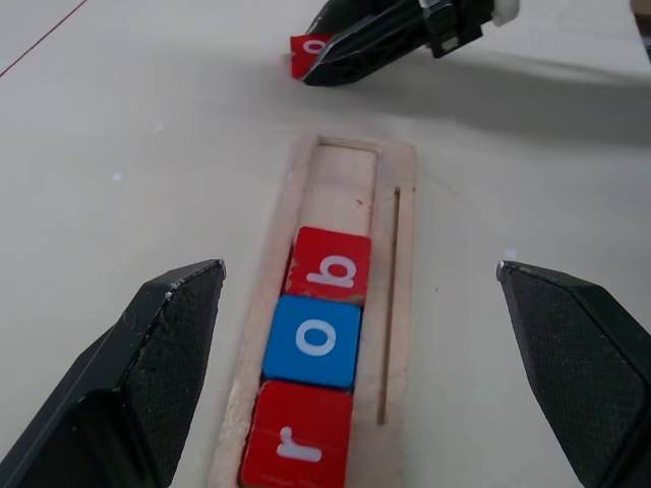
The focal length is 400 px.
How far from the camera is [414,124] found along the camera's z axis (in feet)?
0.706

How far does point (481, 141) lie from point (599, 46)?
5.96 inches

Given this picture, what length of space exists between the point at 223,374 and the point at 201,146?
11.1 centimetres

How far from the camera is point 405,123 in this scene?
0.215 meters

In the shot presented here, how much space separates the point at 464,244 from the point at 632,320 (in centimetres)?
10.9

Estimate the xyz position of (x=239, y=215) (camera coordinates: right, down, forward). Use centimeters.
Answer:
(-3.8, -1.4, 17.6)

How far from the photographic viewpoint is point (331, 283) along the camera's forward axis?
0.150m

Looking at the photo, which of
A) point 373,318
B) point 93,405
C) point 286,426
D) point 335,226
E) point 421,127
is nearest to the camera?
point 93,405

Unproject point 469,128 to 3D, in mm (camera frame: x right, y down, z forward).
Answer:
(78, -65, 217)

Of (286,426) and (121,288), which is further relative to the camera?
(121,288)

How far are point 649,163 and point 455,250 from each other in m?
0.134

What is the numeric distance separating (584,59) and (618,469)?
0.947 ft

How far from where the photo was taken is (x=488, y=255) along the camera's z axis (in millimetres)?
173

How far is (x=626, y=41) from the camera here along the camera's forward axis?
281 millimetres

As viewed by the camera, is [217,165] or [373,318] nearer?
[373,318]

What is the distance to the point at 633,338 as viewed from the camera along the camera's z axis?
0.208ft

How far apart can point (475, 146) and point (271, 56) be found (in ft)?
0.428

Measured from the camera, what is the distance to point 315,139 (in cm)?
19.8

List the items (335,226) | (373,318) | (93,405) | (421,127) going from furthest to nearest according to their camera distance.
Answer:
(421,127)
(335,226)
(373,318)
(93,405)

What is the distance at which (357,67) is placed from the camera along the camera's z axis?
218 mm

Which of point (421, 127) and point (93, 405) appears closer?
point (93, 405)

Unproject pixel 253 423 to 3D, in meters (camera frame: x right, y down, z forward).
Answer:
(-0.022, 0.055, 0.123)

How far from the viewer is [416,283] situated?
0.536 feet
